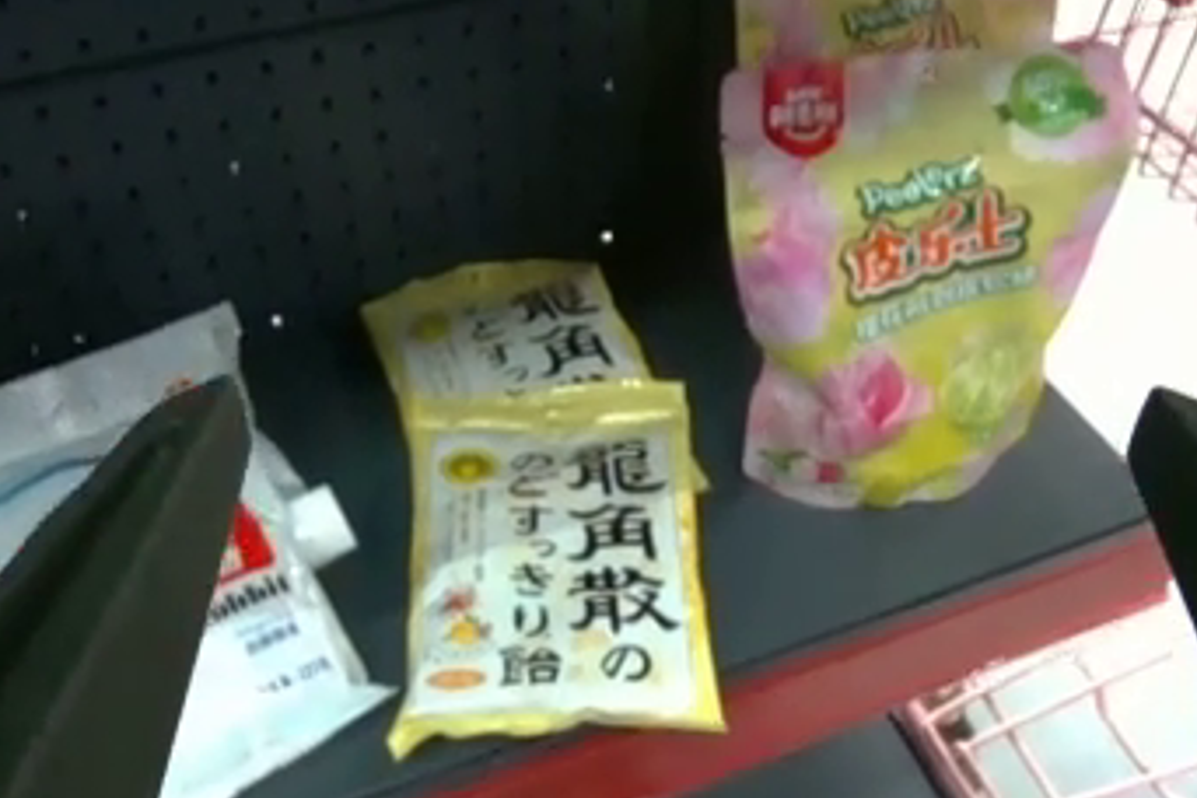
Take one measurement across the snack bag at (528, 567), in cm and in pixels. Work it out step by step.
True size ≈ 12.0 cm
Edge pixels: (414, 578), (693, 553)
Apparent size = √((693 - 414)² + (578 - 553)²) = 280 px
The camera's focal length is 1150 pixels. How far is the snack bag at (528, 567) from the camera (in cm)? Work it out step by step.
Distance from the camera = focal length · true size / apparent size = 1150 · 12.0 / 280 = 49.3 cm
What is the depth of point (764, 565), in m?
0.528
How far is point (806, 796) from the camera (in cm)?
87.9
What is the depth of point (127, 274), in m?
0.571
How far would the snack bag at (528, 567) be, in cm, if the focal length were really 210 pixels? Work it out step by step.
Distance from the camera = focal length · true size / apparent size = 210 · 12.0 / 280 = 9.0 cm
